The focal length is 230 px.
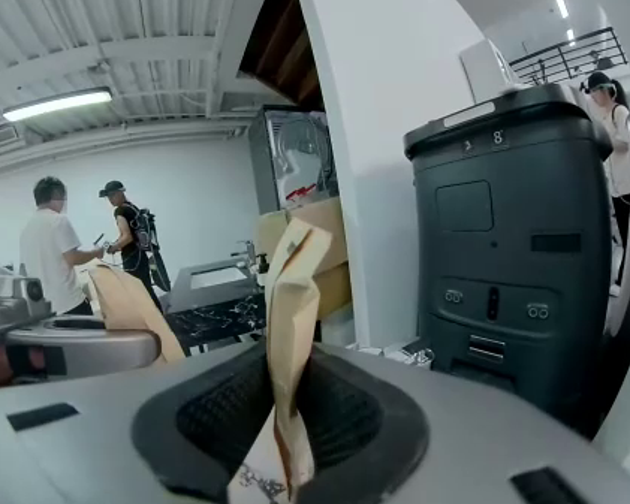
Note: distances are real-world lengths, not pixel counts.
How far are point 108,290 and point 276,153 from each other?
1599 millimetres

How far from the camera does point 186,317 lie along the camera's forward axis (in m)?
0.721

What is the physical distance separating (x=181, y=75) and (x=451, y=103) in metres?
2.597

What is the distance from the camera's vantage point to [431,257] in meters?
0.669

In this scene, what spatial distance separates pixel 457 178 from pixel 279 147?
1.309m

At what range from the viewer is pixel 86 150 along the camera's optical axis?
2.003 meters

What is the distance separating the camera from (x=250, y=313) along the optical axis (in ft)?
2.776

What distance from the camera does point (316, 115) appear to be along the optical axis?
165.2 centimetres

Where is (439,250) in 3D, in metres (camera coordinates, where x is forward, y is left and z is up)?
(0.635, -0.365, 0.000)

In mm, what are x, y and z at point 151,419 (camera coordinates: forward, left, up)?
(40, 38, -42)

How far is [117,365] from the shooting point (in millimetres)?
105

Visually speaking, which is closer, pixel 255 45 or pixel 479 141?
pixel 479 141

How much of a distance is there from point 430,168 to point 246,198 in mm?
3020

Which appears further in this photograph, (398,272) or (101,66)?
(101,66)

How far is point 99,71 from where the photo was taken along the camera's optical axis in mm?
1063

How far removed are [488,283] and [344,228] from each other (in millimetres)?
518

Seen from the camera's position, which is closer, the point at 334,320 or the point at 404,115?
the point at 404,115

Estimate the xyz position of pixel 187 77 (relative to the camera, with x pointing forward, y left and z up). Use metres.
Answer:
(1.827, 1.376, 1.942)

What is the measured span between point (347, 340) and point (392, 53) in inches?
59.43

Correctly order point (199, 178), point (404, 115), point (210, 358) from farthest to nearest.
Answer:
point (199, 178), point (404, 115), point (210, 358)

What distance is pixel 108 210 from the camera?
91.12 inches

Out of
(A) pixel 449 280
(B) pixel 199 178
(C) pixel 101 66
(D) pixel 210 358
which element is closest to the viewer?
(D) pixel 210 358

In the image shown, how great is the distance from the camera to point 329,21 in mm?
677
